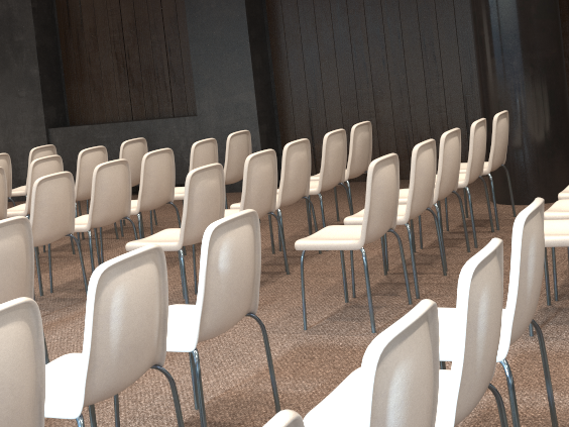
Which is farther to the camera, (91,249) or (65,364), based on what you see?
(91,249)

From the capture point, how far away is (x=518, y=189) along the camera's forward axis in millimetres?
7713

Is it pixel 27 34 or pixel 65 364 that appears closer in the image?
pixel 65 364

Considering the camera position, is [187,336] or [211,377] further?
[211,377]

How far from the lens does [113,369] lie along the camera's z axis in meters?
2.95

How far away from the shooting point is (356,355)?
445 centimetres

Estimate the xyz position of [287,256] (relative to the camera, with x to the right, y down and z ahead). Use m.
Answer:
(0.02, 0.32, 6.86)

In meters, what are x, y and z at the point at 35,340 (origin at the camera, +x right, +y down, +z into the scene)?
(-0.69, 0.34, 2.61)

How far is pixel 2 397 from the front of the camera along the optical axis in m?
2.46

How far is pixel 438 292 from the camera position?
5359mm

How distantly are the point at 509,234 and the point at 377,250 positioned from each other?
3.29 feet

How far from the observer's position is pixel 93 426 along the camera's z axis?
350 centimetres

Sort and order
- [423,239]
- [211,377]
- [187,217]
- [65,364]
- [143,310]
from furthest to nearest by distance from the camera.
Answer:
1. [423,239]
2. [187,217]
3. [211,377]
4. [65,364]
5. [143,310]

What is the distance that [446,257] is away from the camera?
618 centimetres

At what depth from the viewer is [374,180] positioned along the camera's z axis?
4710mm

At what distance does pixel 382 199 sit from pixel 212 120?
20.3ft

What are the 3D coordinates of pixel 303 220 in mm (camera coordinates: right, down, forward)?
(177, 58, 8310)

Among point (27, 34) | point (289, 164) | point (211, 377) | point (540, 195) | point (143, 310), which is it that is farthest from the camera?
point (27, 34)

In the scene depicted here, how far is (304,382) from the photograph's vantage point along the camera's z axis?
420 centimetres

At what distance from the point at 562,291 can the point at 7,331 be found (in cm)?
346

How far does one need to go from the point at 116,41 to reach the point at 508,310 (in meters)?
9.64

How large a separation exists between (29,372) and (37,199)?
11.5 ft

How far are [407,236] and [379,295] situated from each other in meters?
1.64
